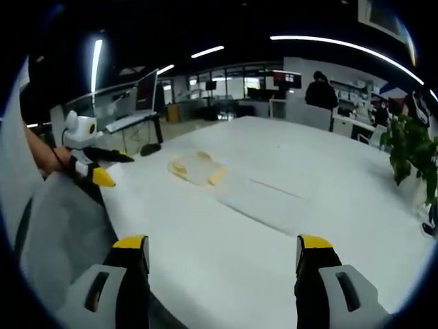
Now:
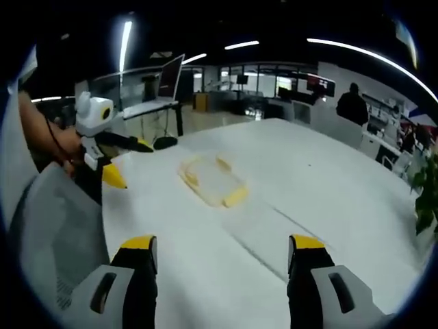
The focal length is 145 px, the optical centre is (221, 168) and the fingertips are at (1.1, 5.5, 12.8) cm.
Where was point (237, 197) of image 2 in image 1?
[220, 176]
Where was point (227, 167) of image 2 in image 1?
[208, 157]
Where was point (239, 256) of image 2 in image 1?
[230, 216]
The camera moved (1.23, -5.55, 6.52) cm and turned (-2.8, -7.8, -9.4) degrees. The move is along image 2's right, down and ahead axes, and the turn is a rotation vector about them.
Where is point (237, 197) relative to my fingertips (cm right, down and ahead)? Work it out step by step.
In image 1: (220, 176)
Lens distortion: small
Corrected for the turn = (220, 176) rotated by (2.8, 7.8, 9.4) degrees = (239, 170)
Shift in y = 170 − 197 = -27 px
Pixels from centre = 170 − 168 = 2 px
Depth = (focal length × move down − pixels from centre × move ahead) ÷ shift = (145 × (-5.55) − 2 × 6.52) ÷ (-27) = (-804.75 − 13.04) ÷ (-27) = -817.79 ÷ (-27) = 30.3 cm
Right of the camera = (x − centre x) × depth ÷ focal length = (237 − 221) × 30.3 ÷ 145 = 3.3 cm
Down from the camera = (y − centre y) × depth ÷ focal length = (197 − 168) × 30.3 ÷ 145 = 6.1 cm
From the fingertips = (right, down, depth) − fingertips = (3.3, 6.1, 30.3) − (1.1, 5.5, 12.8) = (2.2, 0.6, 17.5) cm
Between the fingers? no
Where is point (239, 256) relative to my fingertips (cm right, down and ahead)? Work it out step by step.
In image 1: (230, 216)
Lens distortion: too large to triangulate
Depth by eye ≈ 19.4 cm
Right of the camera ≈ 2.8 cm
Down from the camera ≈ 13.6 cm
From the fingertips = (right, down, depth) − fingertips = (2.8, 13.6, 19.4) − (1.1, 5.5, 12.8) = (1.7, 8.1, 6.6) cm
Between the fingers? no
